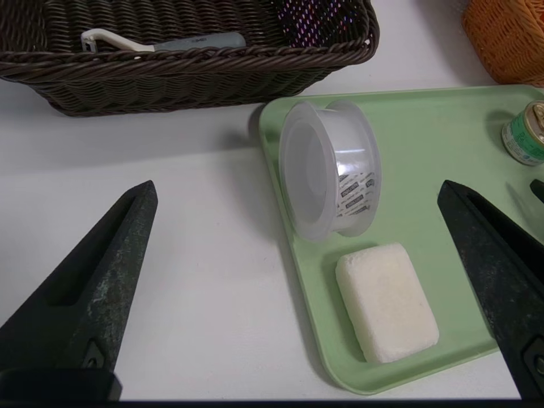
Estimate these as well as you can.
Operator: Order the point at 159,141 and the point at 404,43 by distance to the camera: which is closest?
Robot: The point at 159,141.
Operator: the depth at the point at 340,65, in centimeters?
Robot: 28.8 cm.
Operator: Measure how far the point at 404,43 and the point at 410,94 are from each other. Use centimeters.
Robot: 8.7 cm.
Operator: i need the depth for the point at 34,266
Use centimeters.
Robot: 26.4 cm.
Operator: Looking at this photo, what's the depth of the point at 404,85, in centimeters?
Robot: 42.1 cm.
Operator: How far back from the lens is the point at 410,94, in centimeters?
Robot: 40.7 cm.
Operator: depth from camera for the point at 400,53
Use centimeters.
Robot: 44.0 cm.
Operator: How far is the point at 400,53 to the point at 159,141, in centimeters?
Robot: 30.7 cm.
